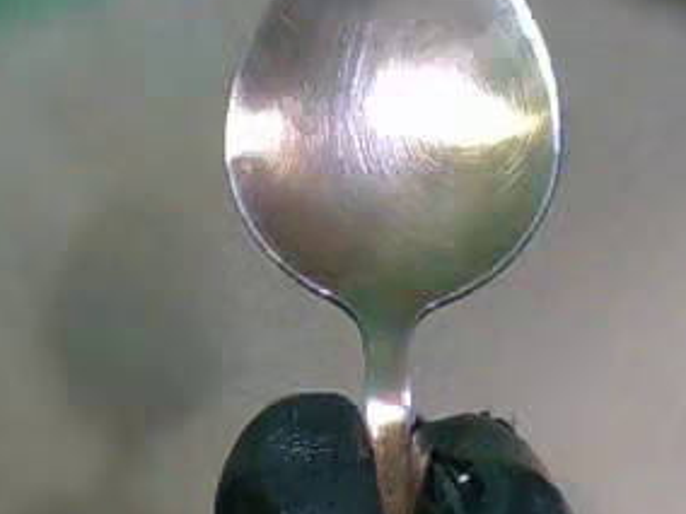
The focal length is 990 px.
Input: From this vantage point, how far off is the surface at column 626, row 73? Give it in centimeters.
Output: Estimated at 34.9 cm.
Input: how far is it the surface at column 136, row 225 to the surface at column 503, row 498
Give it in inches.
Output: About 7.7 in apart.
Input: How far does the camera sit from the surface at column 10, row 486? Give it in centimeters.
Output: Its depth is about 19.0 cm.
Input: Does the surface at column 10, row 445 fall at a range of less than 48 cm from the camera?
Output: Yes
